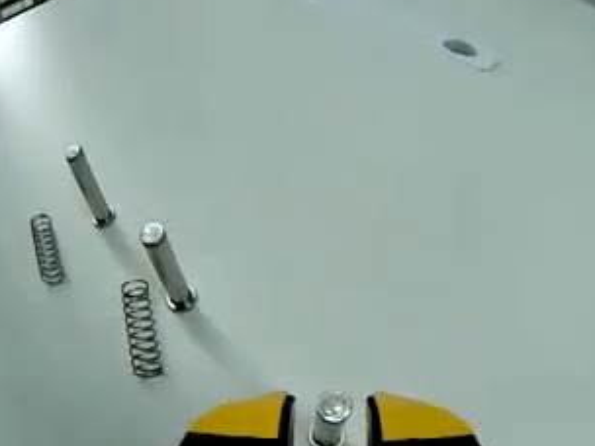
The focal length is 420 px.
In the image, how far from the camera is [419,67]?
0.379 m

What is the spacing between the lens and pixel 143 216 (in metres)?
0.255

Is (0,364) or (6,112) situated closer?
(0,364)

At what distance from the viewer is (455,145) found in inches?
11.78

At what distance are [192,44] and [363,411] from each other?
1.316 ft

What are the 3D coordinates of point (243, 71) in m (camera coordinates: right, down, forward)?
(-0.053, -0.143, 0.371)

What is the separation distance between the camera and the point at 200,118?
0.323 meters

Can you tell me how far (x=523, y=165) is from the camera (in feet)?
0.936

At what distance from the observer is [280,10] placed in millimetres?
476

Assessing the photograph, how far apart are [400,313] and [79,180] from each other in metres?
0.198

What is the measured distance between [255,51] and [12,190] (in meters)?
0.269

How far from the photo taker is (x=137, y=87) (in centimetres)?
36.0

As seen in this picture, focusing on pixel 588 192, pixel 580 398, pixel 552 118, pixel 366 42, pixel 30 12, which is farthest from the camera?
pixel 30 12

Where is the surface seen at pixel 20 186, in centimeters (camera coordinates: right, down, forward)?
(-22.2, -2.5, 27.4)

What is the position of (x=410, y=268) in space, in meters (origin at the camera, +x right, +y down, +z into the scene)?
(0.064, 0.027, 0.228)

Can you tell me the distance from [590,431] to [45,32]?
0.744m

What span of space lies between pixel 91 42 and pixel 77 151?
1.082ft

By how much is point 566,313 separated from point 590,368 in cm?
3.8

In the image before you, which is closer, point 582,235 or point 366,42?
point 582,235

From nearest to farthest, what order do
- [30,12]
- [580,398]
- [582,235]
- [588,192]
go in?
[580,398] < [582,235] < [588,192] < [30,12]

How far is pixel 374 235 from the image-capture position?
0.243 metres

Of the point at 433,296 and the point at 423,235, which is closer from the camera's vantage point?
the point at 433,296

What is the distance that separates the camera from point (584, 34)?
1.653ft
